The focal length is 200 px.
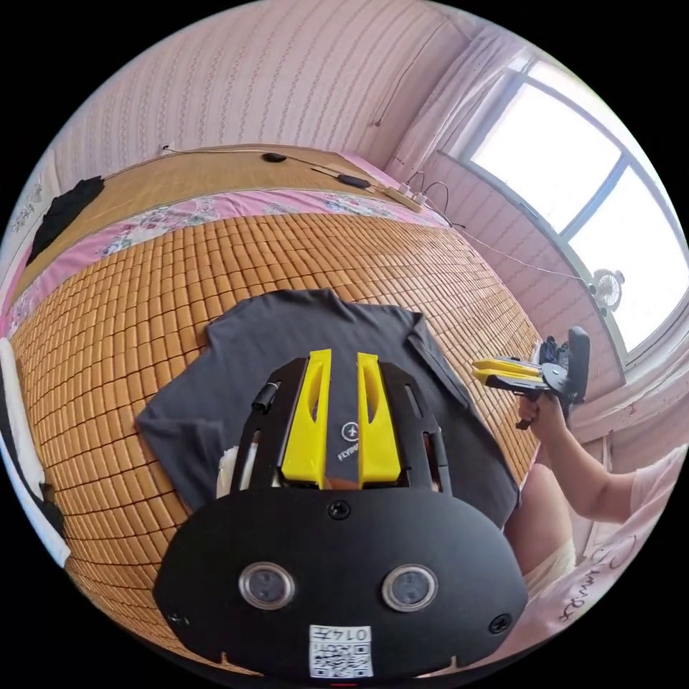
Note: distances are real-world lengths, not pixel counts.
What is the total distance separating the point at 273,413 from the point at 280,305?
0.802 ft

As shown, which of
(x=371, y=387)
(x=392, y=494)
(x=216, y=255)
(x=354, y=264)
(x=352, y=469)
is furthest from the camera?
(x=354, y=264)

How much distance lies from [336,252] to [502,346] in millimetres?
514

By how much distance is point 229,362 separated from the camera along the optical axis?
23.0cm

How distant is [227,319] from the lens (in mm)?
248

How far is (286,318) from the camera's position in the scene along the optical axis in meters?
0.287

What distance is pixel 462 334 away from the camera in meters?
0.429

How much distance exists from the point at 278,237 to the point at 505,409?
0.631 m

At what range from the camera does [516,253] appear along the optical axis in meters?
0.961

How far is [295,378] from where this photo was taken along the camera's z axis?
0.313 ft

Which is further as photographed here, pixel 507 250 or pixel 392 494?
pixel 507 250

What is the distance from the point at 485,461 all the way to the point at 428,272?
0.474m

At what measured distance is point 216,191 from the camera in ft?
1.307

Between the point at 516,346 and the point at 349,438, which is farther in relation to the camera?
the point at 516,346

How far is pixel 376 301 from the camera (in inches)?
14.61

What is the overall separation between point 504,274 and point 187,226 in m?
1.650

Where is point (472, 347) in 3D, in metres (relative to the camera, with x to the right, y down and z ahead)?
(0.295, -0.006, 0.420)

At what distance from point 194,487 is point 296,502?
0.211 meters

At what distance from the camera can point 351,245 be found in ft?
1.442

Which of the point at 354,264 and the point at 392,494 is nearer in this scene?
the point at 392,494

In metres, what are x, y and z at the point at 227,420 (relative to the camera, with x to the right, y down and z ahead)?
(-0.137, 0.081, 0.200)

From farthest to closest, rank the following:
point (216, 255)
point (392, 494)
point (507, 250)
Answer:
point (507, 250) → point (216, 255) → point (392, 494)

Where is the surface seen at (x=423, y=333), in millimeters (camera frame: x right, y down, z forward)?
(148, -33, 370)
